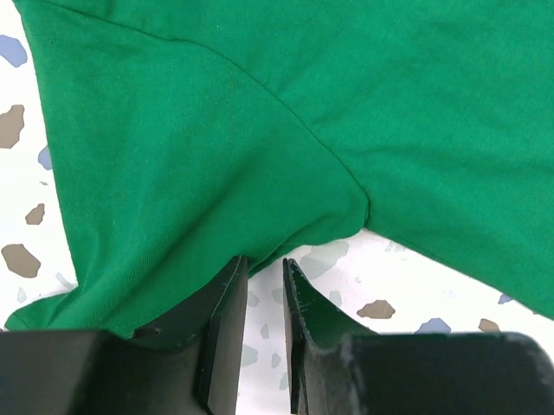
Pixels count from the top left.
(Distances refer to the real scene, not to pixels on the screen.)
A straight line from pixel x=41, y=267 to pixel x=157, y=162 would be 8.9 cm long.
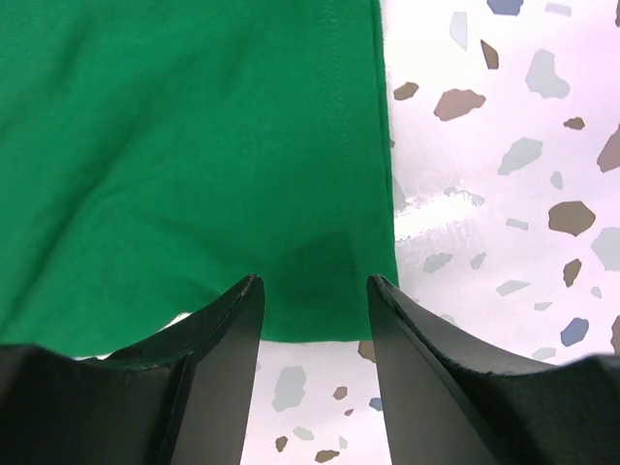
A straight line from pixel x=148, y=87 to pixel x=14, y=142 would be 6.4 cm long.
